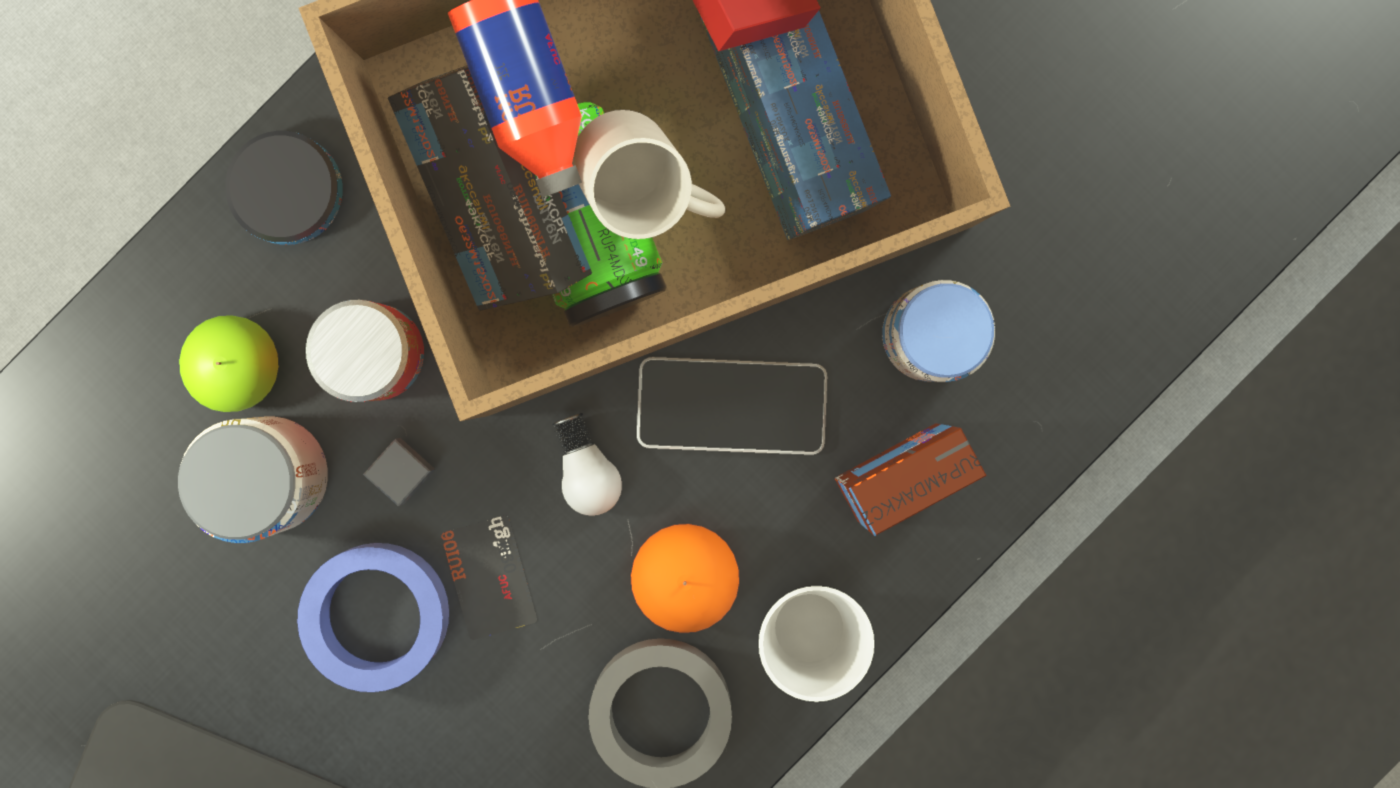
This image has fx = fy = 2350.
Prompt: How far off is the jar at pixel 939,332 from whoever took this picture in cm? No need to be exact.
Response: I'd estimate 168 centimetres.

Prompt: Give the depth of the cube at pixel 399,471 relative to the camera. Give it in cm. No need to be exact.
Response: Its depth is about 177 centimetres.

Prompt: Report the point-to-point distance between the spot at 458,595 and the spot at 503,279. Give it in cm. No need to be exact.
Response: They're about 26 centimetres apart.

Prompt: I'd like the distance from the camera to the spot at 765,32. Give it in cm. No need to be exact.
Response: I'd say 169 centimetres.

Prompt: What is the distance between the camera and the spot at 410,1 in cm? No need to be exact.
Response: The spot at 410,1 sits about 165 centimetres away.

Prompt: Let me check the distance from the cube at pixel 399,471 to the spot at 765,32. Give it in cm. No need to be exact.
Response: It's about 43 centimetres.

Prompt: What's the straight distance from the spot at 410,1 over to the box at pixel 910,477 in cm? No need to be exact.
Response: 49 centimetres

